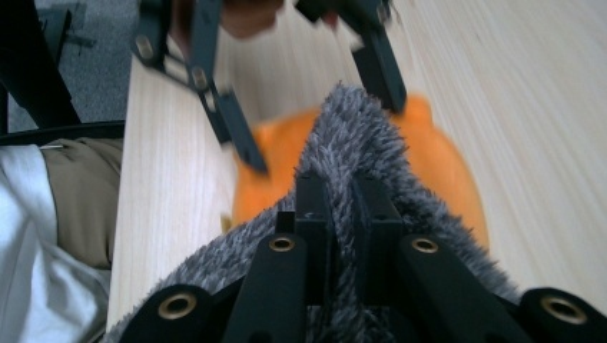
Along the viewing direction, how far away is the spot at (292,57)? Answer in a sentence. The spot at (292,57) lies at roughly 0.290 meters from the camera.
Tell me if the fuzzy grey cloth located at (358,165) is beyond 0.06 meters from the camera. Yep.
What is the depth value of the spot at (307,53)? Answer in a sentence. The range from the camera to the spot at (307,53) is 0.294 meters.
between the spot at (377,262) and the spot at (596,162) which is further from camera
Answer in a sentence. Of the pair the spot at (377,262) and the spot at (596,162), the one farther out is the spot at (596,162).
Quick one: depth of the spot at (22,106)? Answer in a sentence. In camera coordinates, the spot at (22,106) has a depth of 0.414 meters.
